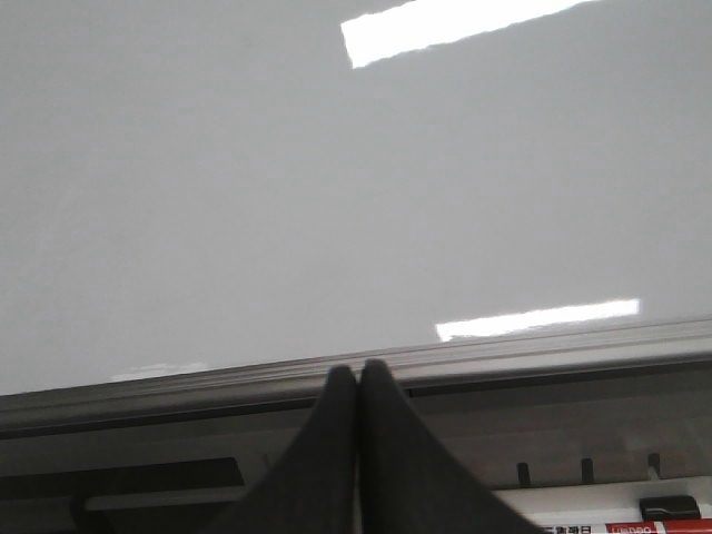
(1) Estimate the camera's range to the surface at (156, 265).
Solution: about 0.333 m
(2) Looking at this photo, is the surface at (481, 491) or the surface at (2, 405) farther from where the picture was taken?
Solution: the surface at (2, 405)
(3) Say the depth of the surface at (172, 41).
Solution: about 0.352 m
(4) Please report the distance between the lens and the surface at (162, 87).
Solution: about 0.349 m
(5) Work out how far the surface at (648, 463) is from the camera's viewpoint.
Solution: about 0.341 m
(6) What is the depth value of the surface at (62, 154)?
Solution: about 0.359 m
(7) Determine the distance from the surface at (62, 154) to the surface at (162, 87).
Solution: about 0.080 m
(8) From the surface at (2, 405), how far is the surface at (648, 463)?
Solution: about 0.401 m
